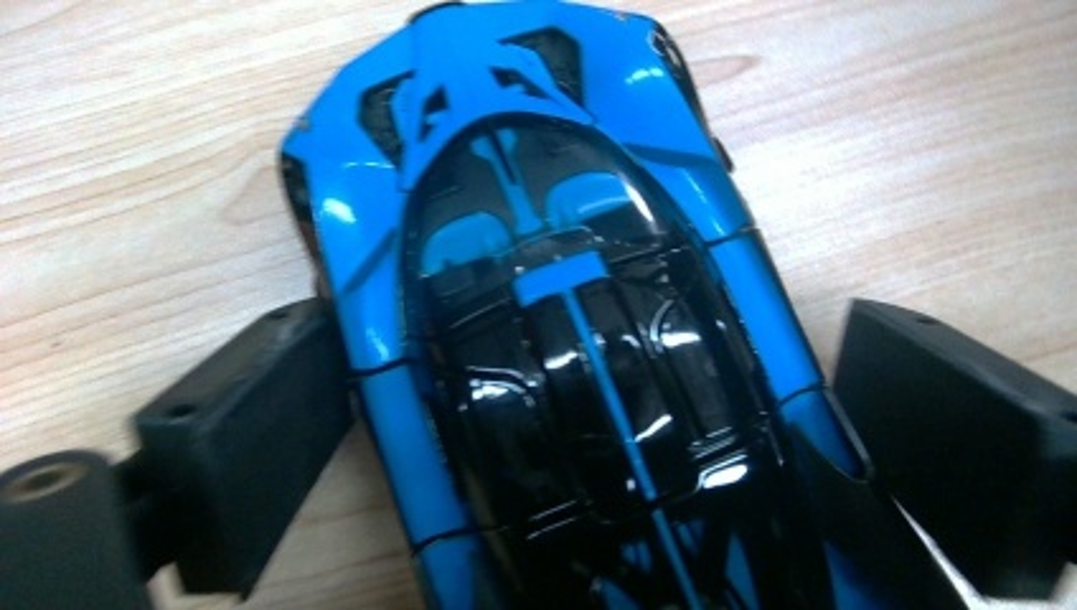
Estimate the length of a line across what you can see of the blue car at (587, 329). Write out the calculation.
Physical size ~ 6.0 cm
Endpoints: (364, 407), (769, 267)
Size in the image = sqrt((769 - 364)**2 + (407 - 267)**2) = 429 px
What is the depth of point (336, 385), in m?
0.09
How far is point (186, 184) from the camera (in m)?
0.11
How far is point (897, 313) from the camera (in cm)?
7.9
